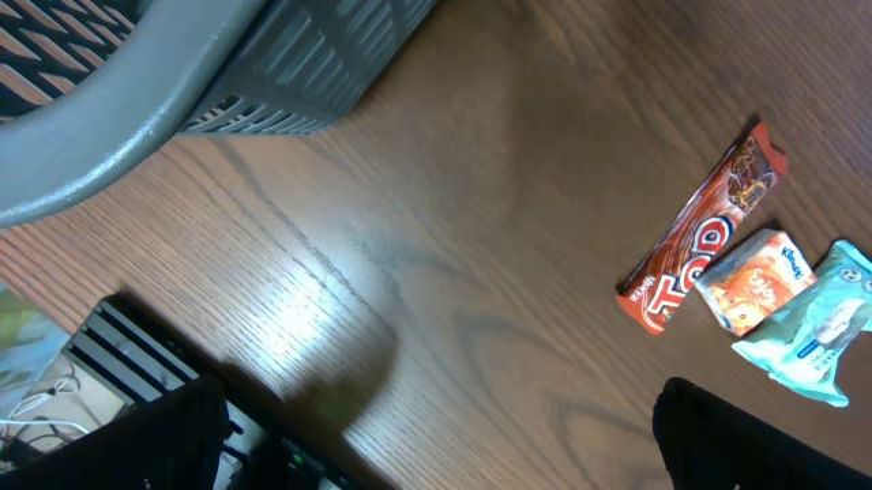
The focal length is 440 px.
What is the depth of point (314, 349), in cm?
37.6
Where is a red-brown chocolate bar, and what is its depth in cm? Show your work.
Location: (750, 170)
Edges: (635, 317), (769, 144)
Span in the image = √((769 - 635)² + (317 - 144)²) = 219 px
Physical span ≈ 17.0 cm
Distance from the camera = focal length × physical span / span in the image = 440 × 17.0 / 219 = 34.2 cm
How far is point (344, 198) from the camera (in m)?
0.36
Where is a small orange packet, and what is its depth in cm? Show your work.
Location: (745, 286)
Edges: (713, 312), (797, 249)
Span in the image = √((797 - 713)² + (312 - 249)²) = 105 px
Physical span ≈ 7.7 cm
Distance from the camera = focal length × physical span / span in the image = 440 × 7.7 / 105 = 32.3 cm
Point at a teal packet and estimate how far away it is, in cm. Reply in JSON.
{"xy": [800, 339], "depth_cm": 33.5}
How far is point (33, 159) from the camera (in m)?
0.12
